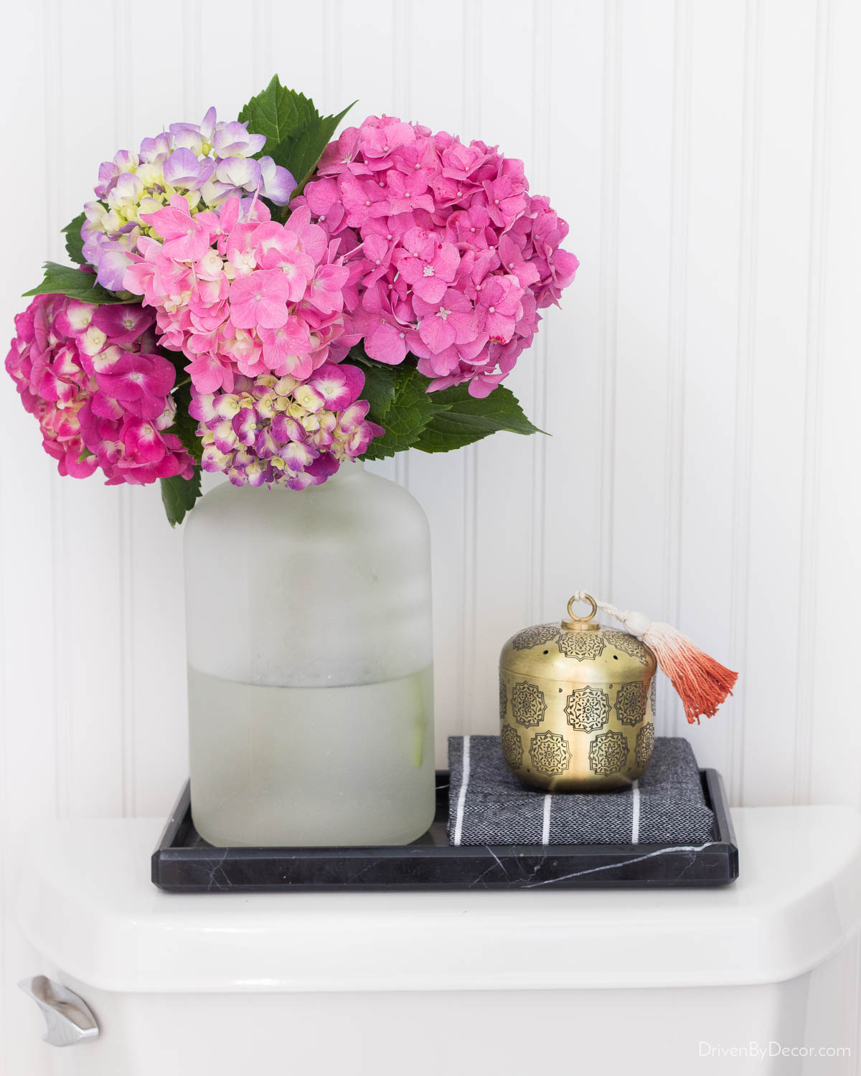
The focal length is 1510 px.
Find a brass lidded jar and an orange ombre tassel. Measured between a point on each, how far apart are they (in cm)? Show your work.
Brass lidded jar: at (577, 705), depth ≈ 81.5 cm
Orange ombre tassel: at (678, 662), depth ≈ 84.2 cm
Offset in the image plane ≈ 6.3 cm
Depth offset = 84.2 − 81.5 = 2.7 cm
Straight-line distance = √(offset in the image plane² + depth offset²) = √(6.3² + 2.7²) = 6.9 cm
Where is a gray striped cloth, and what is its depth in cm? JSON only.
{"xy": [574, 811], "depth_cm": 80.2}
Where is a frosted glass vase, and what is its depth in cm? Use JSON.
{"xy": [311, 663], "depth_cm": 80.2}
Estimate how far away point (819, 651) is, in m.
0.95
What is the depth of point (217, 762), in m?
0.82
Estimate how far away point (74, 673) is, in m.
0.95
